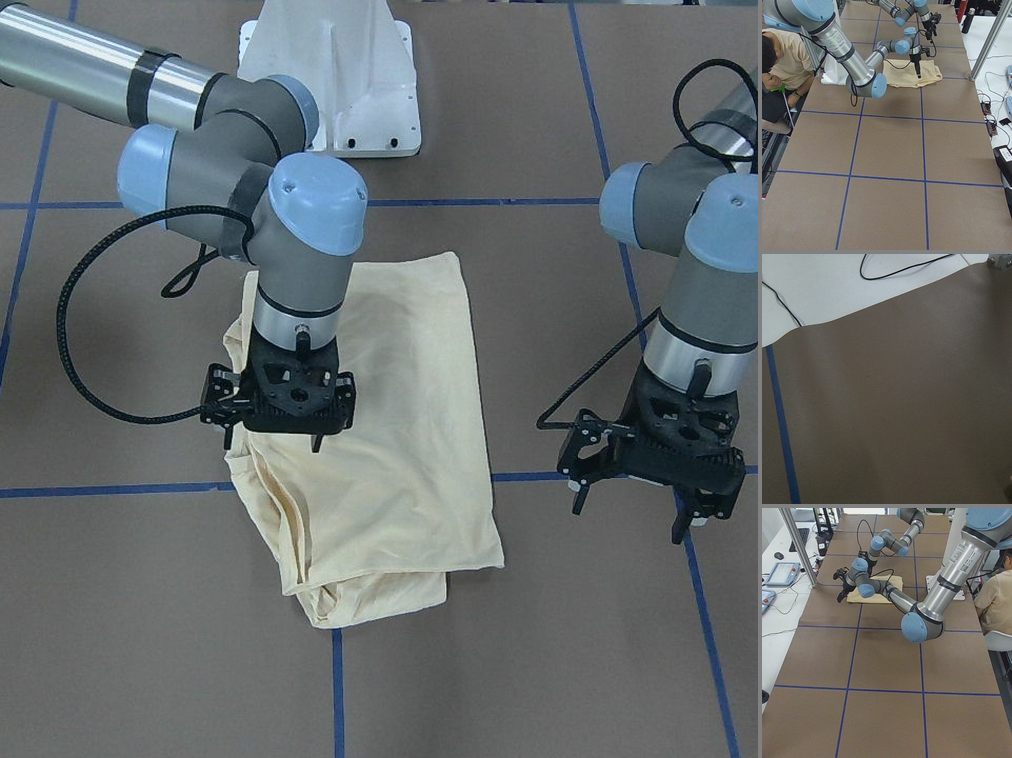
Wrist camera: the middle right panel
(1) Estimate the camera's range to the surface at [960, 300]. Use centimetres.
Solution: 39.3cm
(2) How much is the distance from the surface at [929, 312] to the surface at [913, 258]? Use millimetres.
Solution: 270mm
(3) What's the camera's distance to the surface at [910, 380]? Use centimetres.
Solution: 34.5cm
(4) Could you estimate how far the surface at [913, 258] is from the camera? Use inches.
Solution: 23.6in
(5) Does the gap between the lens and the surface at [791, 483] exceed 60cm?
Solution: no
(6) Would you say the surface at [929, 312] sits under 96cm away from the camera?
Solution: yes
